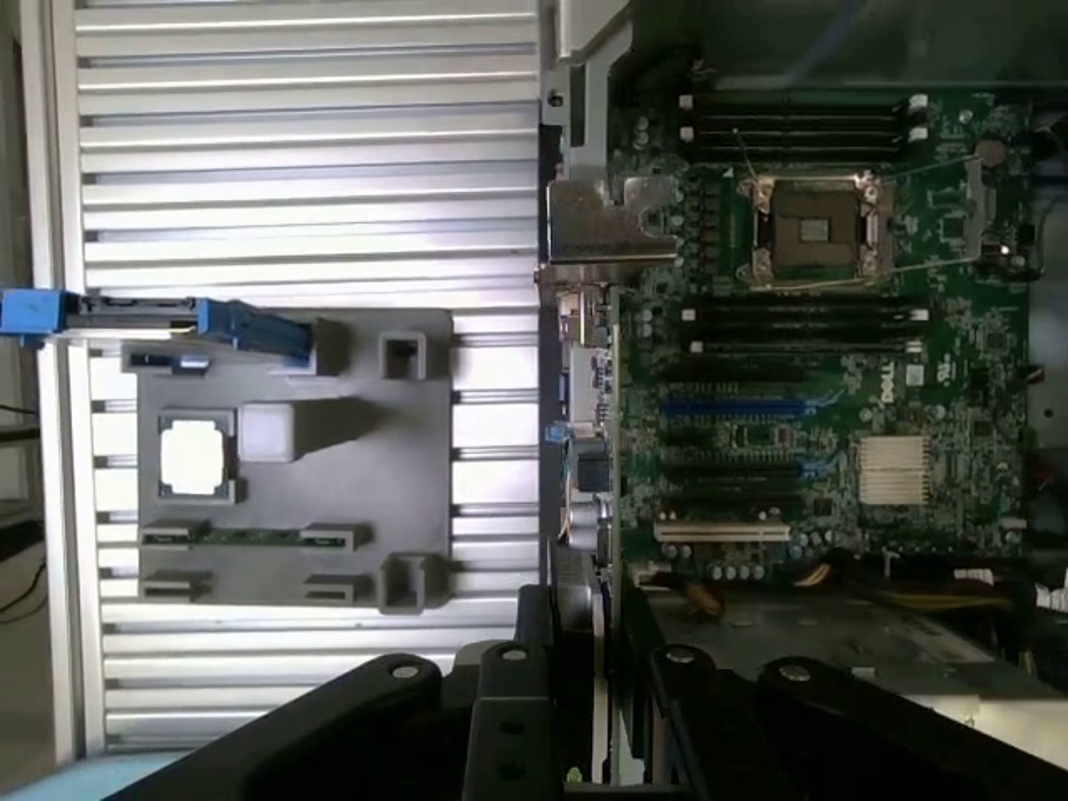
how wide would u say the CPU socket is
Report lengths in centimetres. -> 8.5
